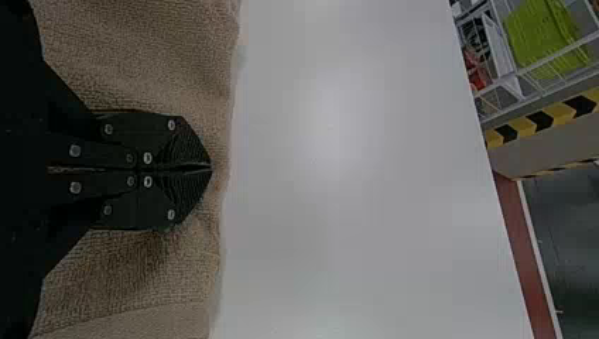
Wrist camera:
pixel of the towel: (141, 64)
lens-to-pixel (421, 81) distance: 39 cm
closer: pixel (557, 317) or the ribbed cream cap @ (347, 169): not found
